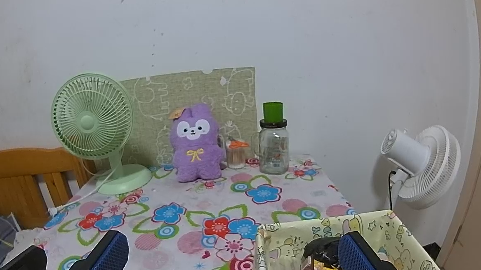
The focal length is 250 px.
Measured horizontally, which is nearer the left border of the photo: the purple plush located at (199, 156) or the white floor fan located at (428, 160)?
Answer:
the purple plush
With the camera looking straight north, which compass direction, east or west, leads from the white floor fan located at (428, 160) toward the green fan located at (91, 108)?
Answer:
west
A person stands across from the camera looking straight at it. To that person, is the purple plush located at (199, 156) on the right or left side of the green fan located at (91, 108)?
Answer:
left
